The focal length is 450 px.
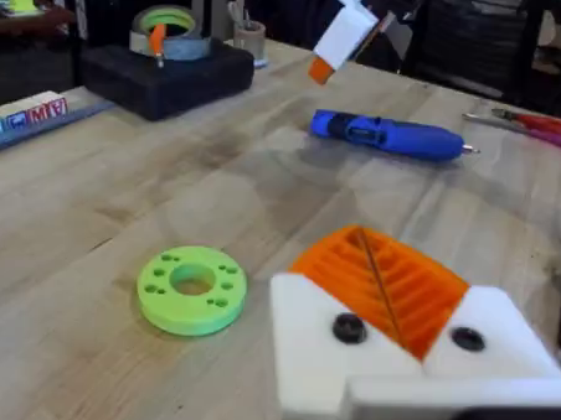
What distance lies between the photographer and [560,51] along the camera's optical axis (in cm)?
171.0

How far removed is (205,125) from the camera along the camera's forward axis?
2.116 ft

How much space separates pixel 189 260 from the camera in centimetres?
38.4

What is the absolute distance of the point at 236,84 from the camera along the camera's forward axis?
735 mm

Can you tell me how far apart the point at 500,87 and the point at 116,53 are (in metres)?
1.448

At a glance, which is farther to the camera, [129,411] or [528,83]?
[528,83]

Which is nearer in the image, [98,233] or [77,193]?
[98,233]

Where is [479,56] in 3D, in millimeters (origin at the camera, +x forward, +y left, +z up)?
(1692, -715, 554)

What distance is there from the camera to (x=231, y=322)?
1.181 feet

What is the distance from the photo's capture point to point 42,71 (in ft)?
9.207

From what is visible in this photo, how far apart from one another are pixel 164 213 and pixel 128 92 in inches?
10.02

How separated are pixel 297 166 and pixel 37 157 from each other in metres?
0.315

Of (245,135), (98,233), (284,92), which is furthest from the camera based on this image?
(284,92)

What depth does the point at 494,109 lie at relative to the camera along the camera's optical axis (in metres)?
0.826

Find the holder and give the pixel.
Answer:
[250,42]

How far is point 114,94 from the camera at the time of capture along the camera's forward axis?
650mm

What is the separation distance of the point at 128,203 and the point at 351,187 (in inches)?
10.40

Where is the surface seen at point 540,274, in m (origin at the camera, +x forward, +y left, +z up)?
(0.468, -0.259, -0.065)
